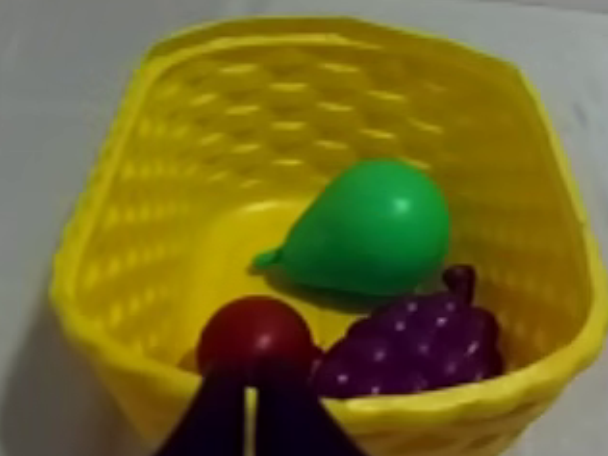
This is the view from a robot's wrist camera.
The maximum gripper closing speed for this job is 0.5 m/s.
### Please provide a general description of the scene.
A yellow basket with a woven-style pattern rests on a pale surface. Inside it are a green pear-shaped object, a red rounded object and a purple bunch of grapes, all of which appear to be toys. The dark tip of a gripper is visible at the bottom edge of the view.

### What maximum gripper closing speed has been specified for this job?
The specified maximum gripper closing speed is 0.5 m/s.

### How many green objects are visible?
One green object.

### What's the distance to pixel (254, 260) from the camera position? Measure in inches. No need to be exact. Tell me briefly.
Depth: 15 inches.

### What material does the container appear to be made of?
The container appears to be made of plastic.

